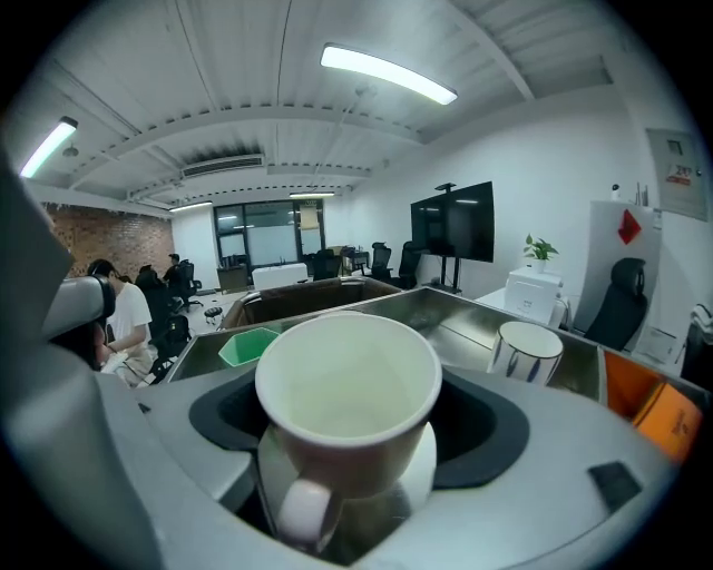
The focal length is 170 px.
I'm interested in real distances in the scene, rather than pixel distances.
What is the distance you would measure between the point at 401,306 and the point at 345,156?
12.128 ft

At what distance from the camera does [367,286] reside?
0.578 m

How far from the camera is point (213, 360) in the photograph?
0.675 ft

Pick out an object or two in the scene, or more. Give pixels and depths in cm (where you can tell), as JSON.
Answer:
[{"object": "green cup", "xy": [252, 346], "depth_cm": 18.9}, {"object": "white handled cup", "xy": [347, 401]}, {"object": "striped mug", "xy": [529, 351]}]

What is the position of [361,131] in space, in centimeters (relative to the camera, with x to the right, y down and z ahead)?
(15.7, -236.2, 209.9)

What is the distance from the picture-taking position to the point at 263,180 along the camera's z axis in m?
3.584

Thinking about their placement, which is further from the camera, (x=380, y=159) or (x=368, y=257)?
(x=368, y=257)

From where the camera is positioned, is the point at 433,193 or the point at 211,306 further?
the point at 211,306

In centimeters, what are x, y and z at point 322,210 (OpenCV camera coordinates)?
(-88.8, -221.2, 488.6)

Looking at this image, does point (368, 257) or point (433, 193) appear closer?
point (433, 193)

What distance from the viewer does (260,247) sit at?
456.1 centimetres

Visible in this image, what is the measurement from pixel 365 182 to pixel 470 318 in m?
4.640

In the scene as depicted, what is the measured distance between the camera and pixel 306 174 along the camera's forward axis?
3.291 meters

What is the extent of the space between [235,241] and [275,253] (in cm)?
129.8

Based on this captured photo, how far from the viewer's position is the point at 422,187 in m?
2.434

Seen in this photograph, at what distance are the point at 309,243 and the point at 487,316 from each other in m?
5.139

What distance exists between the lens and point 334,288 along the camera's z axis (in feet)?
1.951

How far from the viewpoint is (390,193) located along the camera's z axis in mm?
3236
